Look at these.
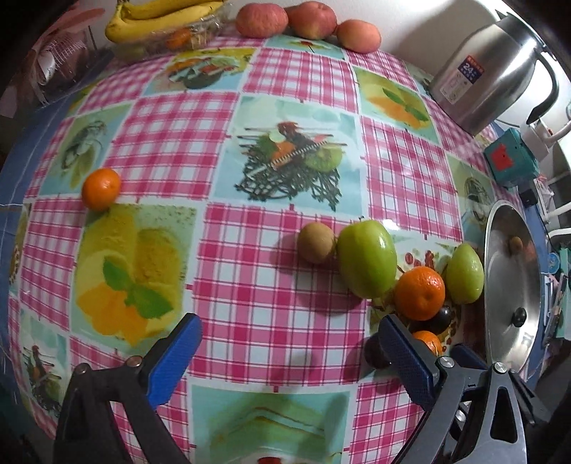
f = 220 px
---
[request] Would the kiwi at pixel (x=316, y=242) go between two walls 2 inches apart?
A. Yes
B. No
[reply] A
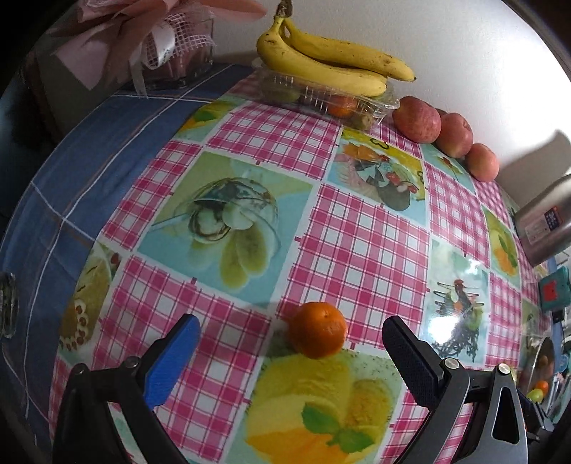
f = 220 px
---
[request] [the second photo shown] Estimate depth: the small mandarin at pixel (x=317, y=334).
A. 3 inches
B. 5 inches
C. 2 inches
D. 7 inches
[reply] B
